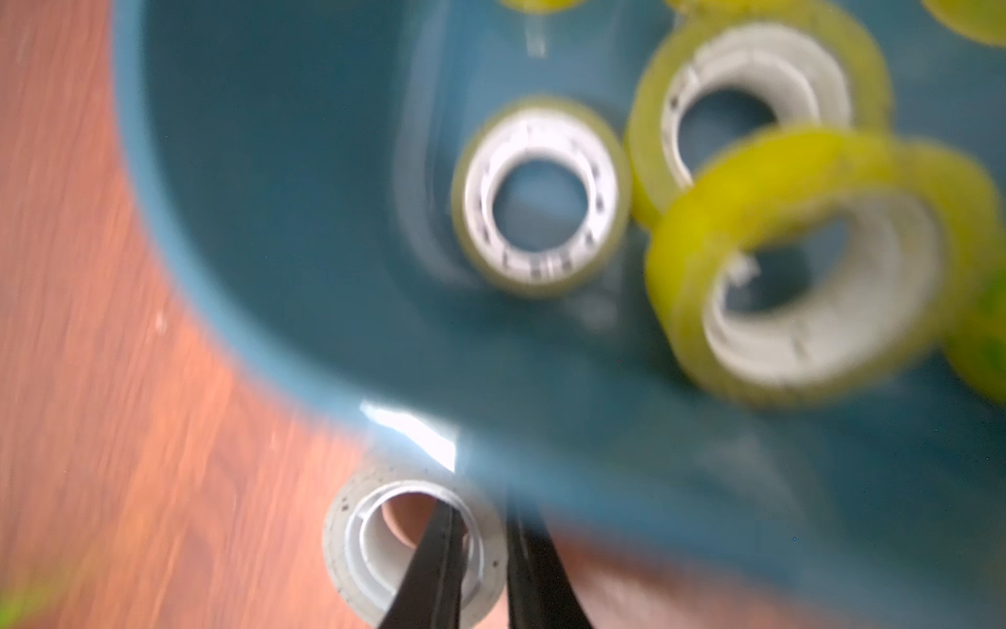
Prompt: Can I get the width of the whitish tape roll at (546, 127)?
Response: approximately 0.044 meters

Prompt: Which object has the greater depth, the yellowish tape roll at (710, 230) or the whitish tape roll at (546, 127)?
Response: the whitish tape roll

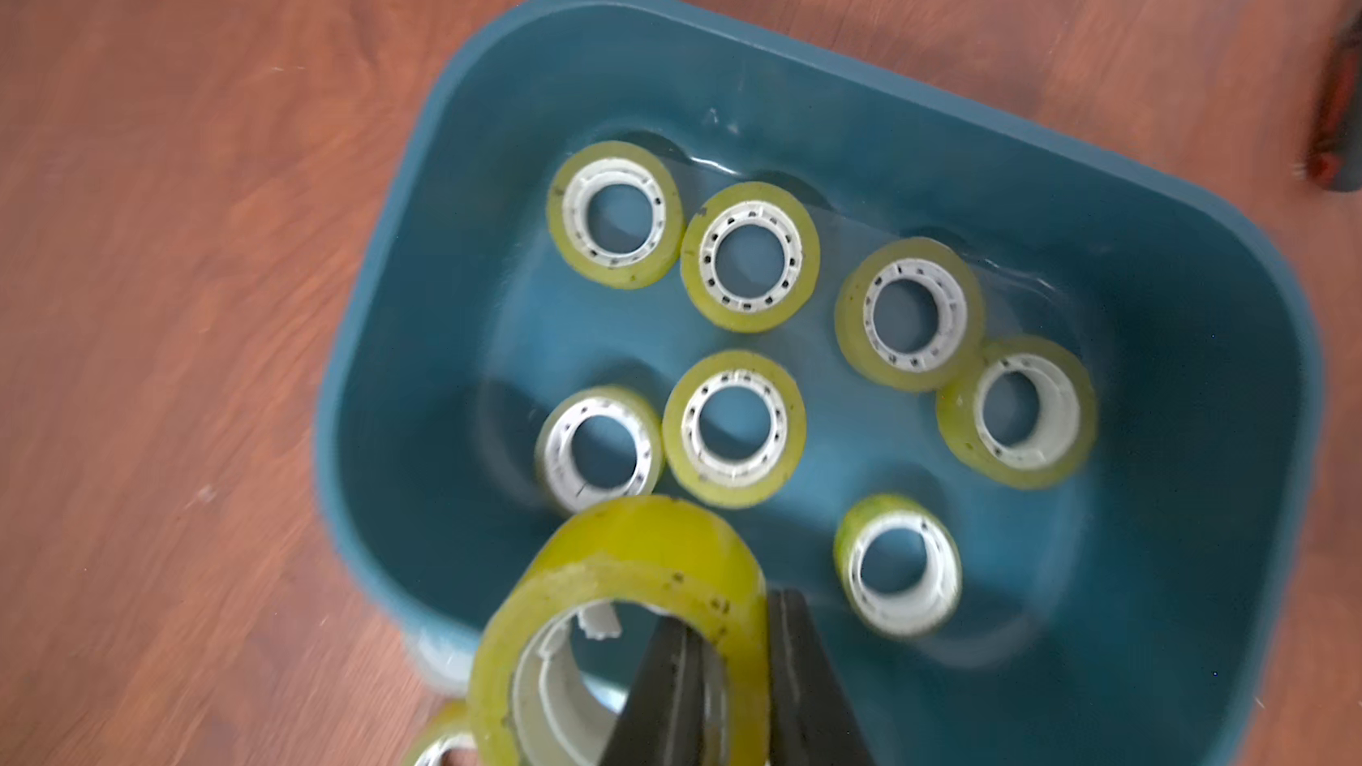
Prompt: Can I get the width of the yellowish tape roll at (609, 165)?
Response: approximately 0.047 meters

